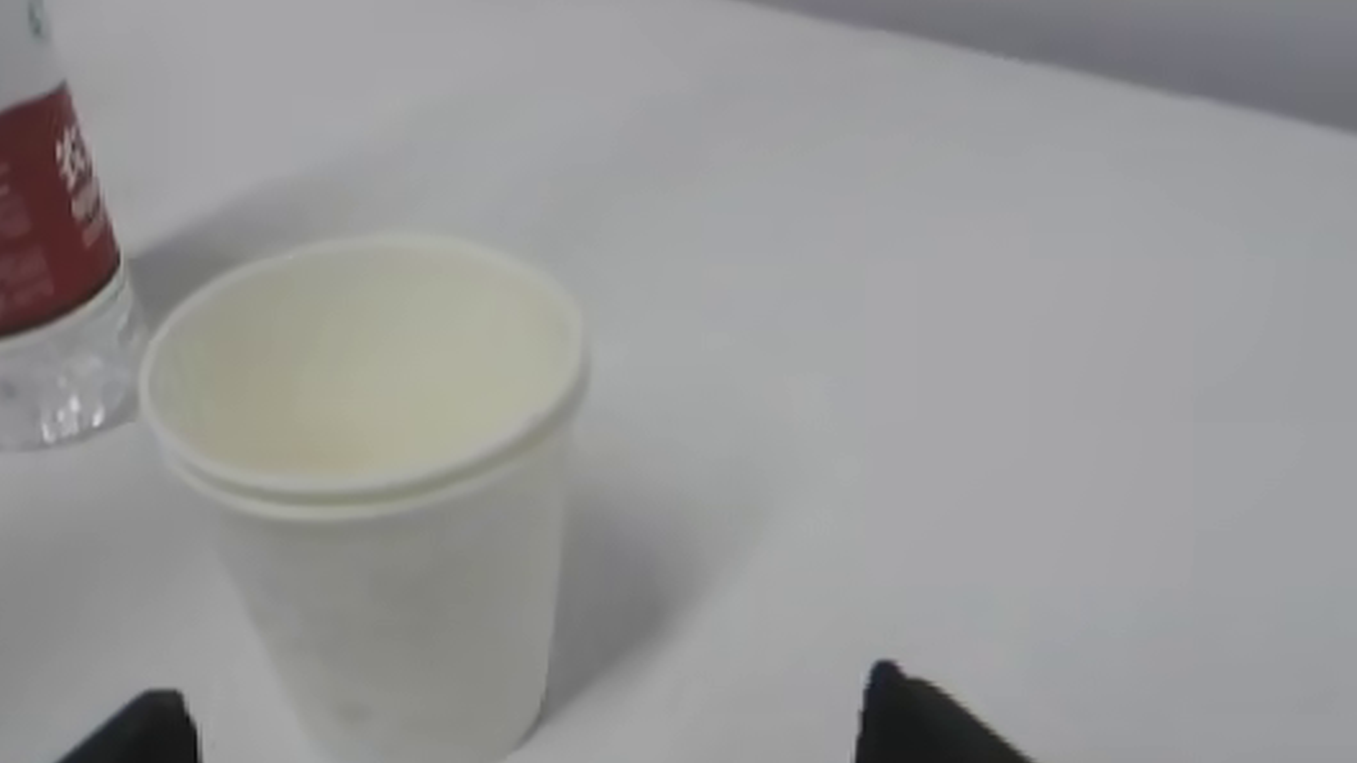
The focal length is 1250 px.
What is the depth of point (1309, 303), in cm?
35.9
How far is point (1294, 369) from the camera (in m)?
0.34
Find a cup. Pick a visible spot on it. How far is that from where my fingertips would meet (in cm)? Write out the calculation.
Where the fingertips would meet: pixel (531, 762), depth ~ 12.1 cm
Cup: pixel (372, 497), depth ~ 19.2 cm
Ahead = object depth - fingertip depth = 19.2 - 12.1 = 7.1 cm
Right of the fingertips ~ -2.5 cm
Down from the fingertips ~ -2.6 cm
Straight-line distance = sqrt(ahead**2 + right**2 + down**2) = sqrt(7.1**2 + (-2.5)**2 + (-2.6)**2) = 8.0 cm
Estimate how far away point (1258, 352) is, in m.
0.34
